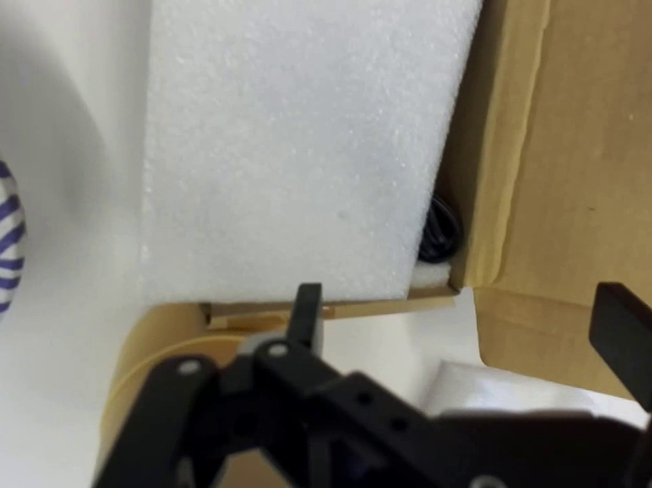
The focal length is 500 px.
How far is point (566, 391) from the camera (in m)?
0.368
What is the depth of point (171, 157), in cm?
17.9
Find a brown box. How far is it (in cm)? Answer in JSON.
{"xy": [636, 168], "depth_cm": 21.7}
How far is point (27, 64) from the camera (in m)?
0.197
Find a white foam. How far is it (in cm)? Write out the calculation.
Position in the image: (303, 141)
Endpoints: (145, 151), (442, 151)
Span in pixels = 442 - 145 = 297 px
True span ≈ 11.5 cm
Distance = focal length * true span / span in pixels = 500 * 11.5 / 297 = 19.4 cm
